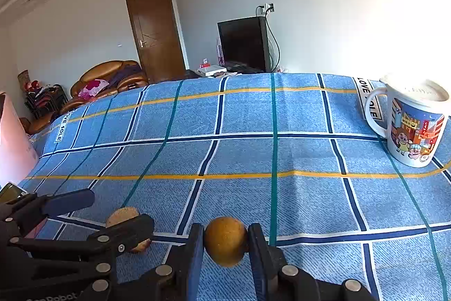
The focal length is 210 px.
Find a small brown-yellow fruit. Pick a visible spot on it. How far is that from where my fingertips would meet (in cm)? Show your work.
Where the fingertips would meet: pixel (225, 233), depth: about 12.9 cm
Small brown-yellow fruit: pixel (226, 233), depth: about 11.0 cm
Forward = object depth - fingertip depth = 11.0 - 12.9 = -1.9 cm
Right of the fingertips: about 0.0 cm
Down from the fingertips: about -0.5 cm
Distance = sqrt(forward^2 + right^2 + down^2) = sqrt((-1.9)^2 + 0.0^2 + (-0.5)^2) = 2.0 cm
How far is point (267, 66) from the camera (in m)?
1.359
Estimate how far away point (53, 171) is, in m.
0.307
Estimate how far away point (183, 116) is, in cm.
31.5
